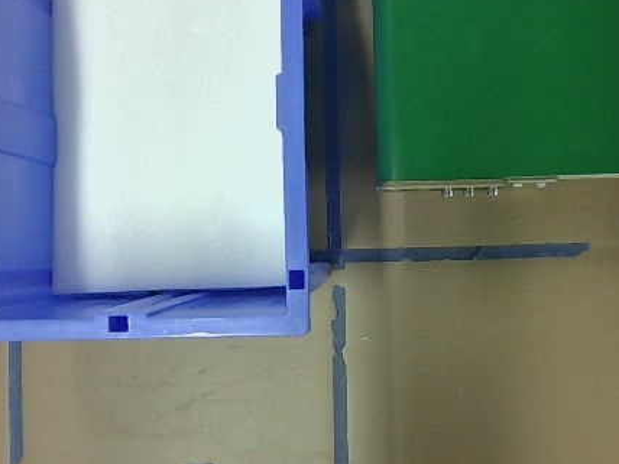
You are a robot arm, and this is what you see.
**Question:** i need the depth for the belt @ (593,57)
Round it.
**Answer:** about 0.41 metres

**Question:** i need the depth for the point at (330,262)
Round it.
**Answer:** about 0.49 metres

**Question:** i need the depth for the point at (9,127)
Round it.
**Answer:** about 0.43 metres

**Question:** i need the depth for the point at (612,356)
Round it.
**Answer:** about 0.47 metres

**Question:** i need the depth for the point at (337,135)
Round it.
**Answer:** about 0.49 metres

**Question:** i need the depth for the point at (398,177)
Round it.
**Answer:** about 0.42 metres

